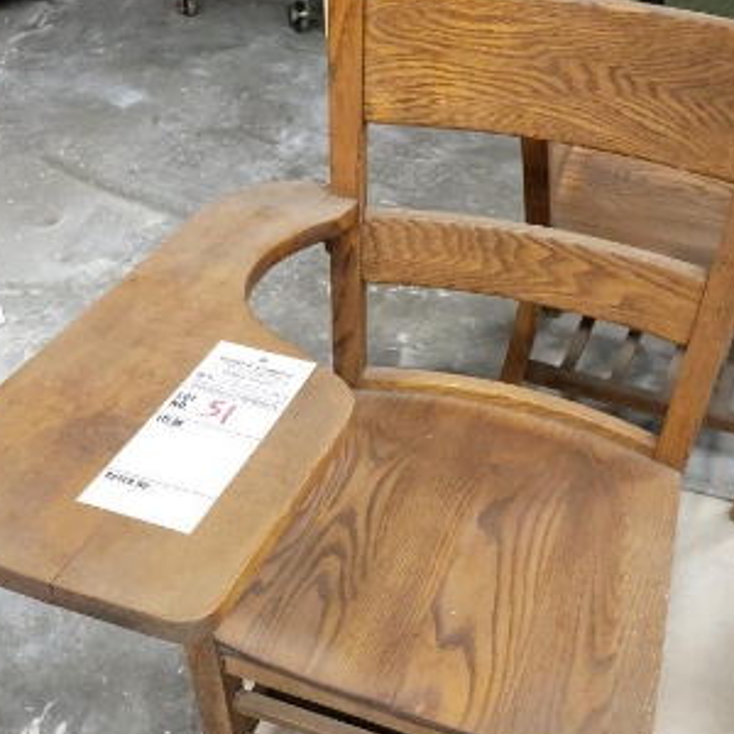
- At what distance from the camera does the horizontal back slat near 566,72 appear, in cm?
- approximately 108.7 cm
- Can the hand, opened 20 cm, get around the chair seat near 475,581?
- no
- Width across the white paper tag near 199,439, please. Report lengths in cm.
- approximately 7.7 cm
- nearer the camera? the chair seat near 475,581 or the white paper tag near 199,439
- the white paper tag
